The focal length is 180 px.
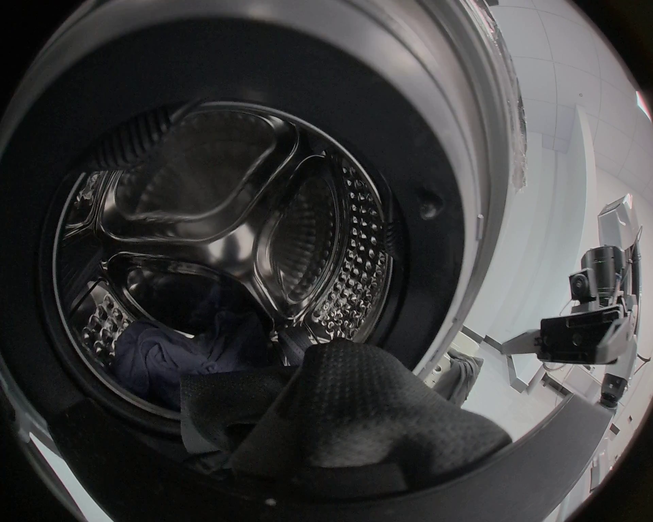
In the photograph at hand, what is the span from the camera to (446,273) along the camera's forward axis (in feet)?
0.385

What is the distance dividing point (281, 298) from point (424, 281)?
0.315m

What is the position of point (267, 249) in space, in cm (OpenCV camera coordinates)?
(-11.1, -2.1, 32.9)

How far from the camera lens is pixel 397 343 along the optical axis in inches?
6.86

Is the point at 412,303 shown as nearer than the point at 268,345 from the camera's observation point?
Yes

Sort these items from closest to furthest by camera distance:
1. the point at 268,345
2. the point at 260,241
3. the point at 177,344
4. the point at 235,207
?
the point at 177,344
the point at 235,207
the point at 260,241
the point at 268,345

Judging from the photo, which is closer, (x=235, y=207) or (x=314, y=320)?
(x=235, y=207)

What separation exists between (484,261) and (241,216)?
1.137 feet

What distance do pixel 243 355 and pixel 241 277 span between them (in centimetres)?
15.5

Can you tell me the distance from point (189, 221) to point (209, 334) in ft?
0.734

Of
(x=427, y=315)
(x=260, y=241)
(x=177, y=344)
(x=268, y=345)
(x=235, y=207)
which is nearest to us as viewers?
(x=427, y=315)

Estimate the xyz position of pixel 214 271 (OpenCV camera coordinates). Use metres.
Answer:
(-0.203, 0.019, 0.290)

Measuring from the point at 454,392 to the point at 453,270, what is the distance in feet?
1.716

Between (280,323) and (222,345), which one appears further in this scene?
(280,323)

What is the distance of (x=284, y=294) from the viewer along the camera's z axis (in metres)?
0.393

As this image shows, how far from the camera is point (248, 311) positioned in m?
0.352

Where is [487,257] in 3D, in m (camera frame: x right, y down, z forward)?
(0.180, -0.003, 0.154)

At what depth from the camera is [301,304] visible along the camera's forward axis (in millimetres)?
419

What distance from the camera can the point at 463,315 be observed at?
18.8cm

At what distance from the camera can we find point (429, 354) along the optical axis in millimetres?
155

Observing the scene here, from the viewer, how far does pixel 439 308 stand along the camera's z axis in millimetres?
133

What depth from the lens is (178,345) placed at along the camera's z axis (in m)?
0.181

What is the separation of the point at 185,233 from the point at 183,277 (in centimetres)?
8.8
